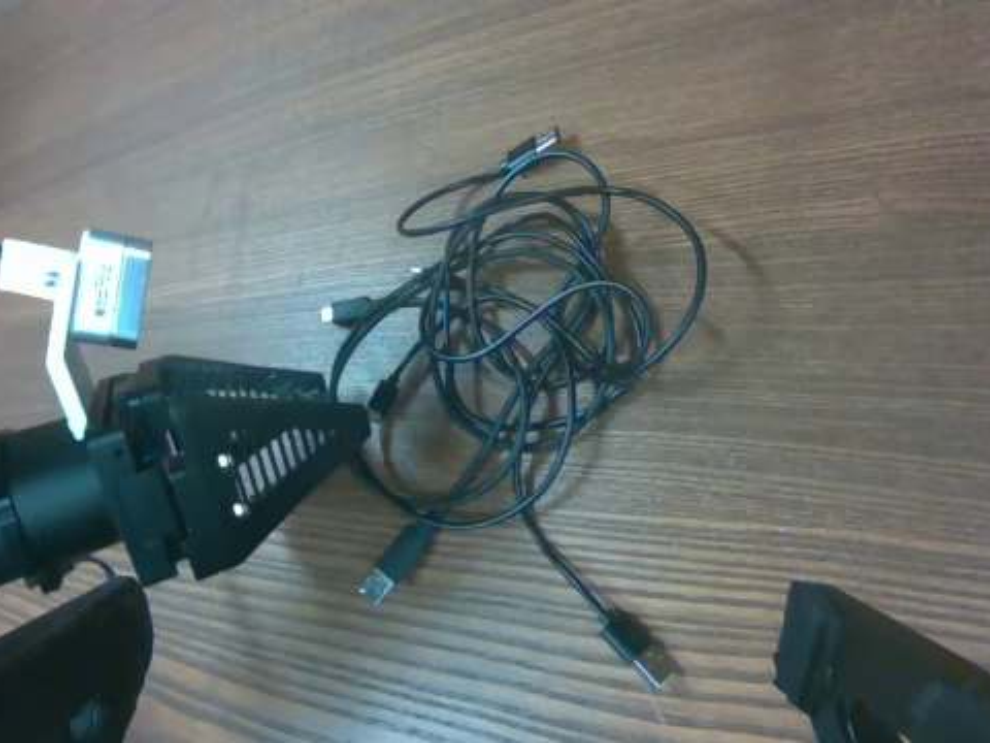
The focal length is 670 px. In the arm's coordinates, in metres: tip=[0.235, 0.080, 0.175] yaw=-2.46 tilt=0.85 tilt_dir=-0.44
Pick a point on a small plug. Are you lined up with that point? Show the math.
Small plug: pixel (628, 632)
Spot straight below the gripper: (695, 599)
Gap right in the picture ≈ -0.026 m
Gap up in the picture ≈ -0.013 m
Picture right, in the arm's axes = (cos(yaw), sin(yaw)) = (cos(-2.46), sin(-2.46)) = (-0.777, -0.630)
Picture up, in the arm's axes = (-sin(yaw), cos(yaw)) = (0.630, -0.777)
Move = gap right * picture right + gap up * picture up = -0.026 * (-0.777, -0.630) + (-0.013) * (0.630, -0.777) = (0.012, 0.026) m
Goal = tip + move = (0.235, 0.080) + (0.012, 0.026) = (0.247, 0.106) m
Length of the move = sqrt(0.012^2 + 0.026^2) = 0.029 m
Lined up (within 0.02 m)? 0.029 >= 0.02, so no
